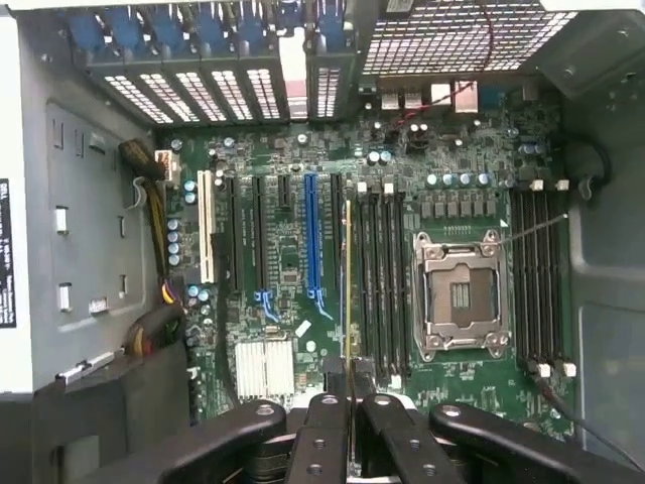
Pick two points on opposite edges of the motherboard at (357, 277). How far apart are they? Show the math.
True size: about 30.7 cm
Endpoints: (186, 291), (568, 261)
Size in pixels = sqrt((568 - 186)^2 + (291 - 261)^2) = 383 px
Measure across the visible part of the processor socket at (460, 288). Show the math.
True size: about 8.3 cm
Endpoints: (458, 244), (463, 348)
Size in pixels = sqrt((463 - 458)^2 + (348 - 244)^2) = 104 px
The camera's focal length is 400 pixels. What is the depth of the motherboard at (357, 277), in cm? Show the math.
Distance from the camera = focal length * true size / size in pixels = 400 * 30.7 / 383 = 32.1 cm
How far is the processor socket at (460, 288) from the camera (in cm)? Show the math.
Distance from the camera = focal length * true size / size in pixels = 400 * 8.3 / 104 = 31.9 cm
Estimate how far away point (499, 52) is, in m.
0.251
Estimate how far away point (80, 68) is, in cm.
21.0
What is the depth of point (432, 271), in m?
0.316
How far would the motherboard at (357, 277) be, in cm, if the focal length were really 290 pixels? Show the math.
Distance from the camera = focal length * true size / size in pixels = 290 * 30.7 / 383 = 23.2 cm
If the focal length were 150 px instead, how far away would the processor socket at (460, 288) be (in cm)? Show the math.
Distance from the camera = focal length * true size / size in pixels = 150 * 8.3 / 104 = 12.0 cm
